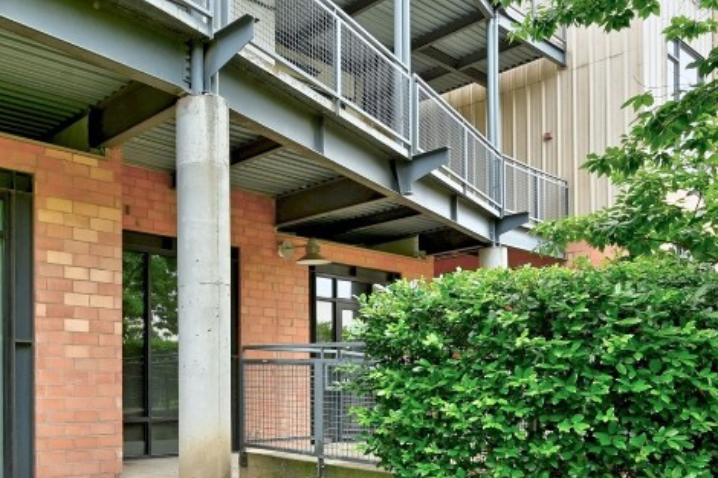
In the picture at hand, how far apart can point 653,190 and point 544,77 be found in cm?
943

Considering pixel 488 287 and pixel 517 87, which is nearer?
pixel 488 287

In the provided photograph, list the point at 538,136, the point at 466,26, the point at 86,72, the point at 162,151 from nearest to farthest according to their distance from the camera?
the point at 86,72, the point at 162,151, the point at 466,26, the point at 538,136

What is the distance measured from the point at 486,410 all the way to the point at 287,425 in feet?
8.63

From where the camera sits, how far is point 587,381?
4.27 meters

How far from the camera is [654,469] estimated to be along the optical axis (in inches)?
161

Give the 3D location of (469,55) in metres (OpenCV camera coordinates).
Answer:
(1.66, -3.10, 14.10)

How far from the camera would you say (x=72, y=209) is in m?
6.83

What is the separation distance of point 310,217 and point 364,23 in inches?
149

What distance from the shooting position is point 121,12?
5.46m

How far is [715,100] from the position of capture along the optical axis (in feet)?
20.4

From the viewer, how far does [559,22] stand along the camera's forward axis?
634 cm

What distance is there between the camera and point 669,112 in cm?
616

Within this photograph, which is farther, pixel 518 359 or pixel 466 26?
pixel 466 26

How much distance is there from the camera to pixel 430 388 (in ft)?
14.8

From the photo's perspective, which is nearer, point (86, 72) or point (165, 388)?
point (86, 72)

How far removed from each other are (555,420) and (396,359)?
1068mm

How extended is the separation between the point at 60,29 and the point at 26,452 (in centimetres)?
395

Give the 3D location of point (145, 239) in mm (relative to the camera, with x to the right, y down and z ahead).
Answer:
(-2806, -30, 8662)

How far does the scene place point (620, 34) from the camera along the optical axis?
14951mm

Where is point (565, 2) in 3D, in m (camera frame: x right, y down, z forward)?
(1.35, -1.64, 6.08)

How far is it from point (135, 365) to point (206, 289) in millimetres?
3250

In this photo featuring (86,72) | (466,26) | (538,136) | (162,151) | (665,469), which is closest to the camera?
(665,469)
